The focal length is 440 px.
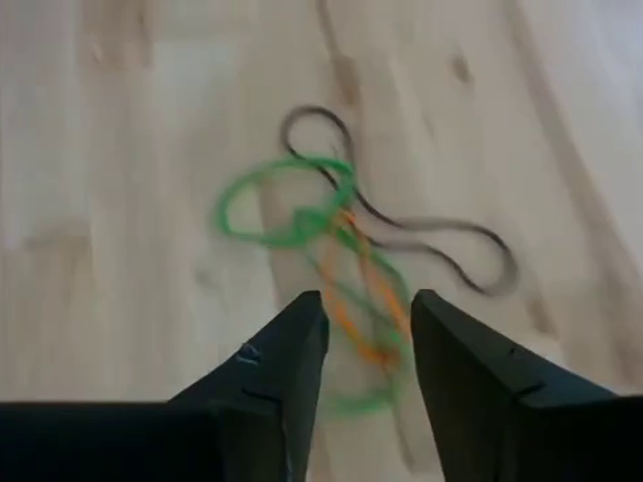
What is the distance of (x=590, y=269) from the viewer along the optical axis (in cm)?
21.7

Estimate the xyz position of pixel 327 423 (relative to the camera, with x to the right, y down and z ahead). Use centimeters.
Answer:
(0.3, 8.4, 20.0)

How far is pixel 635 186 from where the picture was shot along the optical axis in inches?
8.96

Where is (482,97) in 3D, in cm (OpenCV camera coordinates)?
(9.1, -8.1, 24.1)

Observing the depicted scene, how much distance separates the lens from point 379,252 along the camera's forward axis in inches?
8.63

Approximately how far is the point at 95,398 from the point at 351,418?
4.65 inches

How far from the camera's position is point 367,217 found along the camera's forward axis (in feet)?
0.73

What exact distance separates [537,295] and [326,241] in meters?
0.11

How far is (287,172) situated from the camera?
0.753 ft

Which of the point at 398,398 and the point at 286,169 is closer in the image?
the point at 398,398

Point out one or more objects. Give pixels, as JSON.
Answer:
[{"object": "tangled bands", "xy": [356, 268]}]

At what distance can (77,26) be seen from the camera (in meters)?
0.25

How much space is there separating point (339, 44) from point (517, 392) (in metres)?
0.23

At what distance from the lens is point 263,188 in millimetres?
228

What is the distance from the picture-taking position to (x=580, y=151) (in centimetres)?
23.3

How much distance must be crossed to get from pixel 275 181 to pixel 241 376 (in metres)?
0.17

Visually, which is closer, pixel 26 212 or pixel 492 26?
pixel 26 212

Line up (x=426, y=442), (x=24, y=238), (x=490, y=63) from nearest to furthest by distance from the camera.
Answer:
1. (x=426, y=442)
2. (x=24, y=238)
3. (x=490, y=63)
